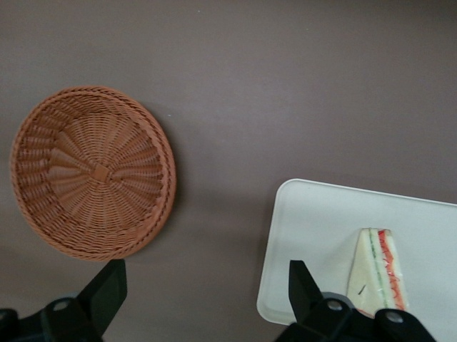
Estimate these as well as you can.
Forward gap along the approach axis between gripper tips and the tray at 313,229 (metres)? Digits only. 0.307
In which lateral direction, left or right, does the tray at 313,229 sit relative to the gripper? right
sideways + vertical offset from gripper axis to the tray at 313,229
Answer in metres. 0.159 right, then 0.095 down
